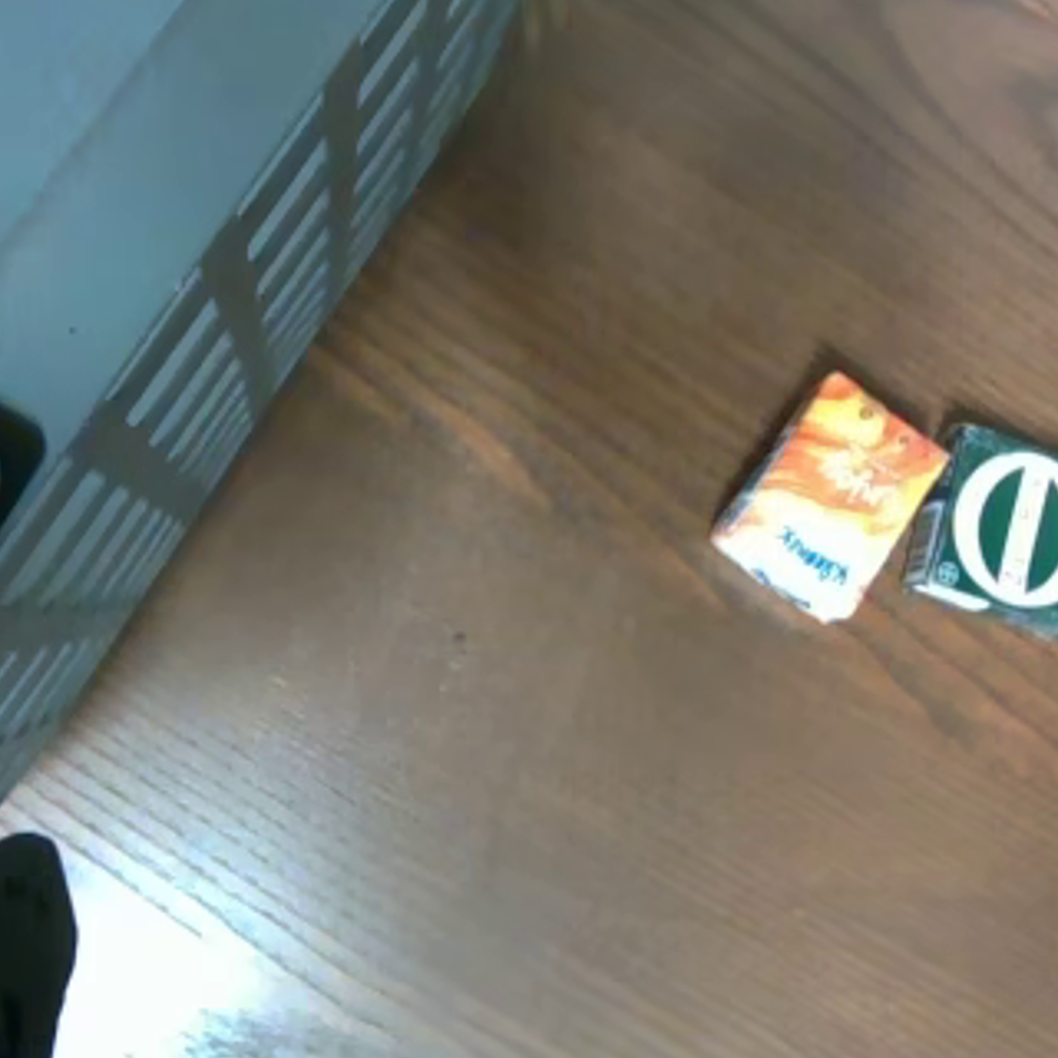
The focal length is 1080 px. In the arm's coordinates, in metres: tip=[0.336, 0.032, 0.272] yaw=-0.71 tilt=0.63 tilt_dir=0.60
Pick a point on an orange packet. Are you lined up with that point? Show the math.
Orange packet: pixel (818, 517)
Going straight down, the gripper lands at: (420, 741)
Gap right in the image ≈ 0.131 m
Gap up in the image ≈ 0.077 m
Image right, in the arm's axes = (cos(yaw), sin(yaw)) = (cos(-0.71), sin(-0.71)) = (0.758, -0.652)
Image up, in the arm's axes = (-sin(yaw), cos(yaw)) = (0.652, 0.758)
Move = gap right × image right + gap up × image up = 0.131 × (0.758, -0.652) + 0.077 × (0.652, 0.758) = (0.150, -0.027) m
New position = tip + move = (0.336, 0.032) + (0.150, -0.027) = (0.486, 0.005) m
Length of the move = √(0.150² + (-0.027)²) = 0.152 m
Lined up (within 0.02 m)? 0.152 ≥ 0.02, so no
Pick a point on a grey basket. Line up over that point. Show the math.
Grey basket: pixel (282, 94)
Going straight down, the gripper lands at: (420, 741)
Gap right in the image ≈ -0.037 m
Gap up in the image ≈ 0.118 m
Image right, in the arm's axes = (cos(yaw), sin(yaw)) = (cos(-0.71), sin(-0.71)) = (0.758, -0.652)
Image up, in the arm's axes = (-sin(yaw), cos(yaw)) = (0.652, 0.758)
Move = gap right × image right + gap up × image up = -0.037 × (0.758, -0.652) + 0.118 × (0.652, 0.758) = (0.049, 0.114) m
New position = tip + move = (0.336, 0.032) + (0.049, 0.114) = (0.385, 0.146) m
Length of the move = √(0.049² + 0.114²) = 0.124 m
Lined up to begin with (within 0.02 m)? 0.124 ≥ 0.02, so no
